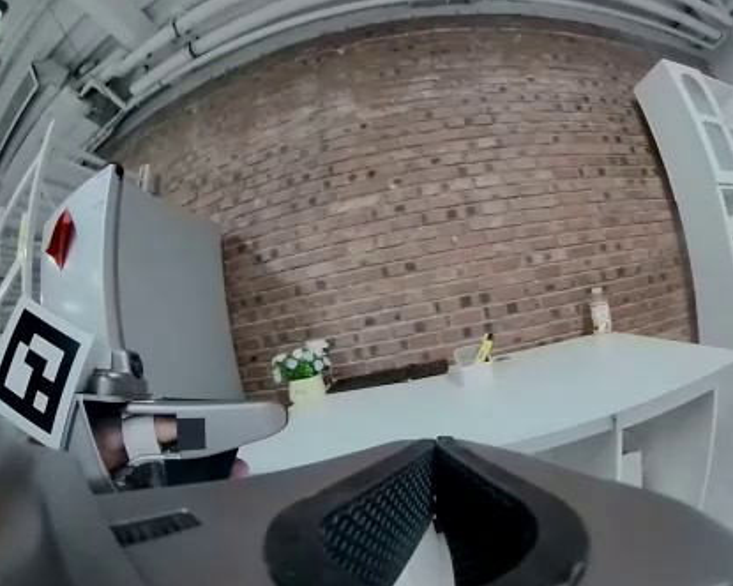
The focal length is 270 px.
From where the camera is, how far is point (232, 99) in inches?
49.96

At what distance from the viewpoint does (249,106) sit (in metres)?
1.232

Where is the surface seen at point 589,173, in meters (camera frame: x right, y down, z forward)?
(0.917, -0.543, 0.836)

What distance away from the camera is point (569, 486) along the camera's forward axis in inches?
2.01

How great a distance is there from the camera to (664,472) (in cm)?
35.5

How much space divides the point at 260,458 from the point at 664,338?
157.2cm

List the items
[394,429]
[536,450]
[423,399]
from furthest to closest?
[423,399] → [394,429] → [536,450]

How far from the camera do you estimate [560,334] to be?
846mm

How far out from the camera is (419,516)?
0.084 metres

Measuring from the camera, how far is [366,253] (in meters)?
1.044

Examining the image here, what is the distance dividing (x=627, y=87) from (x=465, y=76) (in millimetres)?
919

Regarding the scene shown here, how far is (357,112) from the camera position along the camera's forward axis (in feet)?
3.570

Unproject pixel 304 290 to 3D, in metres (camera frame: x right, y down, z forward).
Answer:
(-0.249, -0.011, 1.099)

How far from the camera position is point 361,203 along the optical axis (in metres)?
1.059

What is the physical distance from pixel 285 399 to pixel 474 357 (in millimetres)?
807

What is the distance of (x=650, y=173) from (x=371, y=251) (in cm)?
137.7

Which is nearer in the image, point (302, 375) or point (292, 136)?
point (302, 375)

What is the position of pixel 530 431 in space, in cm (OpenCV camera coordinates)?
(26.5, 23.7, 35.5)

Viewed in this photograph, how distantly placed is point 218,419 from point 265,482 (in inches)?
4.00

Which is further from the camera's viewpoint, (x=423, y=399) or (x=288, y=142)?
(x=288, y=142)

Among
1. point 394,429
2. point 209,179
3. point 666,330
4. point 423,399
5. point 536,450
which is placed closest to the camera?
point 536,450

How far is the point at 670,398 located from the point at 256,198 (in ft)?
4.952

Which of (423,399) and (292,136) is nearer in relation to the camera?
(423,399)
